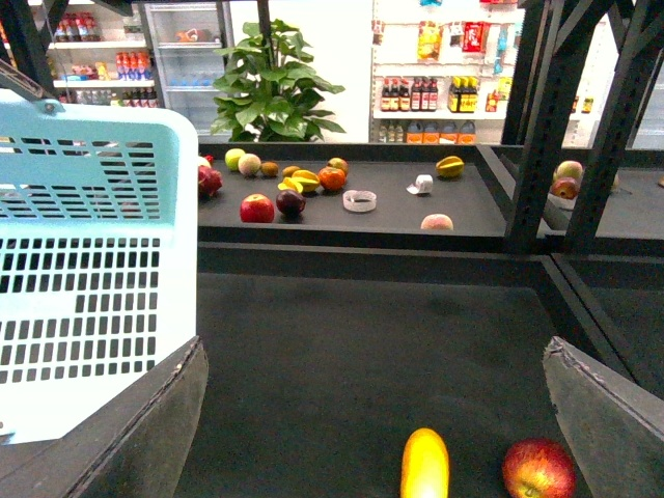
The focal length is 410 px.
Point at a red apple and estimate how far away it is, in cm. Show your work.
Position in the image: (256, 208)
Opposite edges: (240, 208), (275, 208)
Size in pixels = 275 - 240 = 35 px
Physical size ≈ 9.2 cm
Distance = focal length × physical size / size in pixels = 410 × 9.2 / 35 = 107.8 cm
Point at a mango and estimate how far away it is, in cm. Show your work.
Position in the image: (424, 465)
Opposite edges: (402, 462), (448, 462)
Size in pixels = 448 - 402 = 46 px
Physical size ≈ 5.5 cm
Distance = focal length × physical size / size in pixels = 410 × 5.5 / 46 = 49.0 cm
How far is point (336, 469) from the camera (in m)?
0.535
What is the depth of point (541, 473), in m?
0.463
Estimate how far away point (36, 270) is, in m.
0.464
